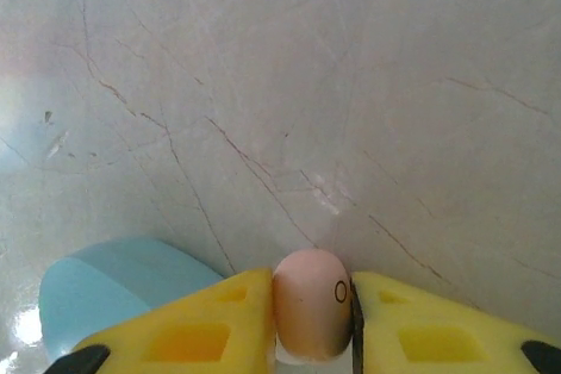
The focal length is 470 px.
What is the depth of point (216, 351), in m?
0.071
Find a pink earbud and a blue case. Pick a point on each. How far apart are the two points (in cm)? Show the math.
Pink earbud: at (307, 292), depth ≈ 8.7 cm
Blue case: at (122, 292), depth ≈ 9.8 cm
Difference across the image ≈ 3.9 cm
Depth difference = 9.8 - 8.7 = 1.1 cm
Distance = sqrt(difference across the image^2 + depth difference^2) = sqrt(3.9^2 + 1.1^2) = 4.1 cm
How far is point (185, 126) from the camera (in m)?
0.116
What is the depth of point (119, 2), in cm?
12.5
